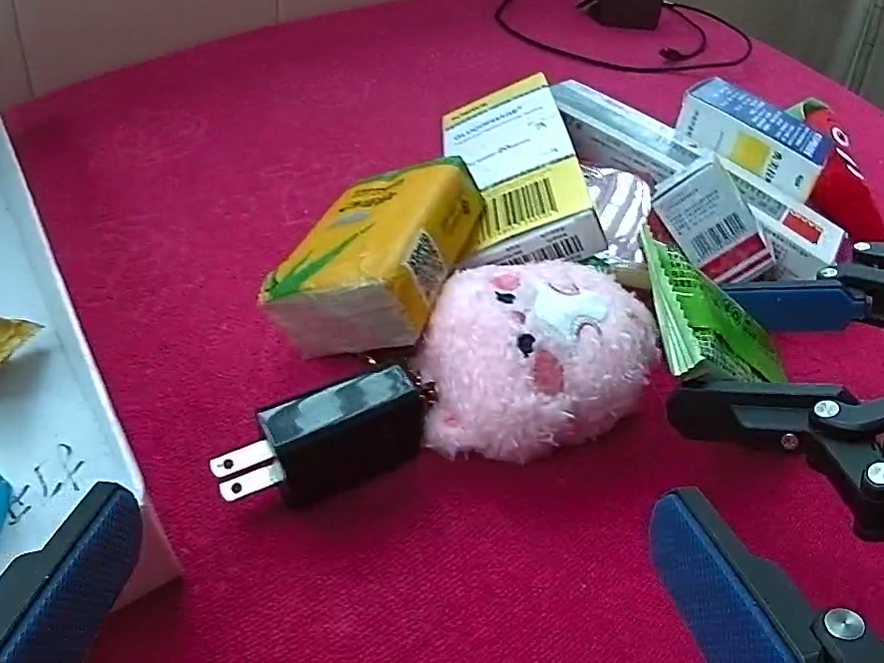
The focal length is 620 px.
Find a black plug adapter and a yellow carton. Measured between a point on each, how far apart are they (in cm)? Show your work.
Black plug adapter: at (344, 433), depth: about 15.7 cm
Yellow carton: at (361, 284), depth: about 17.3 cm
Offset across the image: about 4.0 cm
Depth offset = 17.3 - 15.7 = 1.6 cm
Straight-line distance = sqrt(offset across the image^2 + depth offset^2) = sqrt(4.0^2 + 1.6^2) = 4.3 cm
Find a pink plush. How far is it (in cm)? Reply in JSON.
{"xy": [538, 356], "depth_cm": 16.1}
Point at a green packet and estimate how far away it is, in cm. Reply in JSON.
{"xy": [710, 338], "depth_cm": 16.0}
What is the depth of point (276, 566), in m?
0.16
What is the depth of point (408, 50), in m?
0.40
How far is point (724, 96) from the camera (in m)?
0.28
